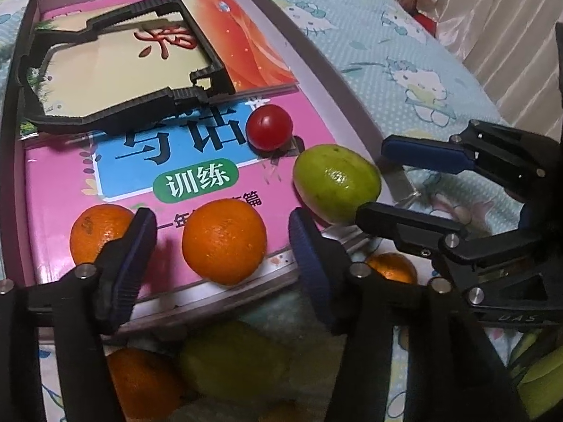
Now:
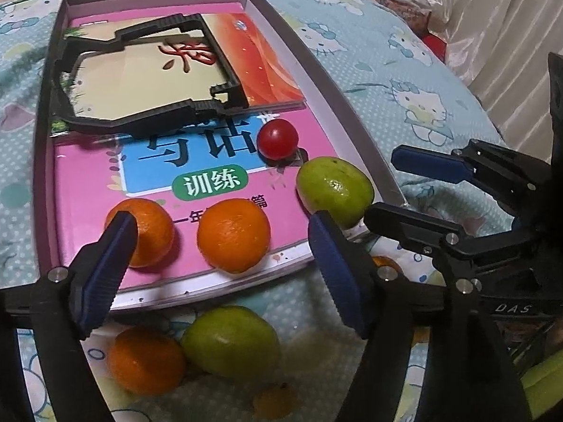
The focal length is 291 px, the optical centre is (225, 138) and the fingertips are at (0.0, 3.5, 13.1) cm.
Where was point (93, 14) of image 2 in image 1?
[66, 5]
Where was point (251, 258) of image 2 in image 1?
[246, 266]
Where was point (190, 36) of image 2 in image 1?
[169, 20]
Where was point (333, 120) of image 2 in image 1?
[329, 103]
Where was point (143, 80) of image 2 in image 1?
[118, 71]
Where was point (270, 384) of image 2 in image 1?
[277, 402]
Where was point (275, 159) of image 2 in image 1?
[268, 150]
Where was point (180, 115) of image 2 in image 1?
[158, 106]
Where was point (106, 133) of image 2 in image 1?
[79, 131]
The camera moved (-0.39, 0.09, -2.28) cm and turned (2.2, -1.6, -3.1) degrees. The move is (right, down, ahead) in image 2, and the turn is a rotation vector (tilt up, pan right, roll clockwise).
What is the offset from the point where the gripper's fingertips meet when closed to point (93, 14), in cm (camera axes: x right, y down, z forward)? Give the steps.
Match in image 1: (66, 5)
Lens distortion: too large to triangulate
Depth ≈ 27.8 cm
Right of the camera ≈ -14.7 cm
Down from the camera ≈ -13.8 cm
From the fingertips = (right, down, depth) - fingertips = (-14.7, -13.8, 27.8) - (0.0, 3.5, 13.1) = (-14.7, -17.3, 14.7) cm
If I closed now, would that point be between the fingertips? no
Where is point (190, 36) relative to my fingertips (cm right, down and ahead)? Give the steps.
Match in image 1: (169, 20)
Lens distortion: small
Without the rotation = (169, 20) rotated by (-2.2, 1.6, 3.1) degrees = (184, 31)
Shift in x = 184 - 190 = -6 px, too small to triangulate
Depth ≈ 26.8 cm
Right of the camera ≈ -3.3 cm
Down from the camera ≈ -9.9 cm
From the fingertips = (right, down, depth) - fingertips = (-3.3, -9.9, 26.8) - (0.0, 3.5, 13.1) = (-3.3, -13.4, 13.7) cm
If I closed now, would that point be between the fingertips? no
